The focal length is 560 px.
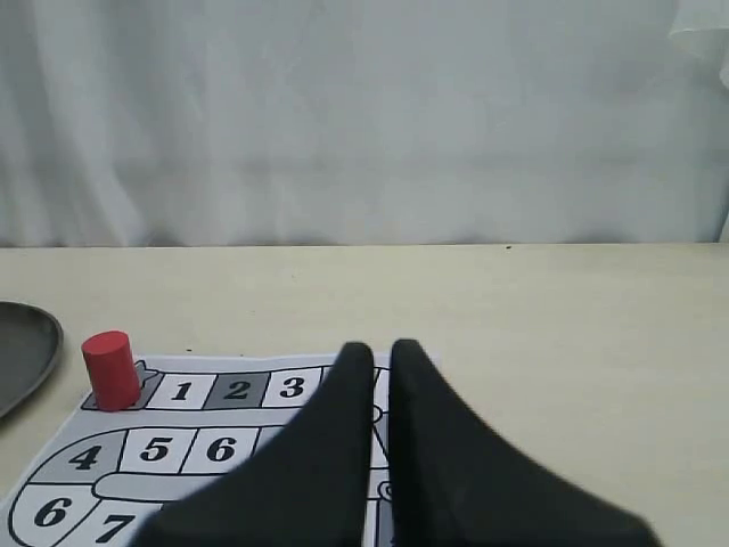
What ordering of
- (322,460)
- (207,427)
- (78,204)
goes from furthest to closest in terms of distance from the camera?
1. (78,204)
2. (207,427)
3. (322,460)

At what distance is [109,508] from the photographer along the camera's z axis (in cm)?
36.6

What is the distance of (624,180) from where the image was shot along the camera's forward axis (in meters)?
0.685

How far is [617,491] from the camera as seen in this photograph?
14.42 inches

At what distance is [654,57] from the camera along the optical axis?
61.7 centimetres

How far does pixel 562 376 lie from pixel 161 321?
38.8 centimetres

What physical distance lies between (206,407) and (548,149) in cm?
47.7

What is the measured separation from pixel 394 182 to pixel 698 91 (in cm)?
35.4

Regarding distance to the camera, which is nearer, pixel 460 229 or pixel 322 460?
pixel 322 460

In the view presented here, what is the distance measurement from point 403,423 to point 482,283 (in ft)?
1.831

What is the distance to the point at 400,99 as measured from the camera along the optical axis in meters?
0.649

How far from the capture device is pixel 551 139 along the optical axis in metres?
0.664

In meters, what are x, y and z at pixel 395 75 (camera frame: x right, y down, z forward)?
(0.037, -0.197, 0.636)

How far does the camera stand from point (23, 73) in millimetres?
651

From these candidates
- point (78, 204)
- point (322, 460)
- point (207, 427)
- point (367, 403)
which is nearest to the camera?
point (322, 460)

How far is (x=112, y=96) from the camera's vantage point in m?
0.660

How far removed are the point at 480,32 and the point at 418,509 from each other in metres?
0.617

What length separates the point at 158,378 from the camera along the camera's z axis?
48.9 centimetres

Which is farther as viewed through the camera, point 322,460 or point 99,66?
point 99,66

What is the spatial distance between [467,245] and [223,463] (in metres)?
0.435

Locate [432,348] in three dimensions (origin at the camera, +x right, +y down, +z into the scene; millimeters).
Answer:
(64, 90, 519)

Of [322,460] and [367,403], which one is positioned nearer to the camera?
[322,460]

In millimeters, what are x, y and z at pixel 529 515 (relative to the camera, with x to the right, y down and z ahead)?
(16, 26, 56)
